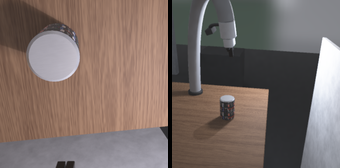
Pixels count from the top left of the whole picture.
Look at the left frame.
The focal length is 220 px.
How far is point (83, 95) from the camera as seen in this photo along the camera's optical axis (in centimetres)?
45.5

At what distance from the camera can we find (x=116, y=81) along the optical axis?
0.45 m

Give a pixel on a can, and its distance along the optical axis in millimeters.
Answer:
(54, 53), 310 millimeters

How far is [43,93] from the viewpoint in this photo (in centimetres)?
45.0

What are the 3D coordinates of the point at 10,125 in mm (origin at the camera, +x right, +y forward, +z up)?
(-149, 472, -85)

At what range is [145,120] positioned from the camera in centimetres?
48.4

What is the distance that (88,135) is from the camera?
101.7cm

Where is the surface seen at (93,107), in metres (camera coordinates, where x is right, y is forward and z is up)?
(0.021, 0.466, -0.050)

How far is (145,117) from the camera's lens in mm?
481

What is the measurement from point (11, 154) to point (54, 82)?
620 millimetres

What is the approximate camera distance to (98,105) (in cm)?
46.5

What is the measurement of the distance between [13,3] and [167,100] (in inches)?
14.15

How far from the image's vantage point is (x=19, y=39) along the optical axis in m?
0.41
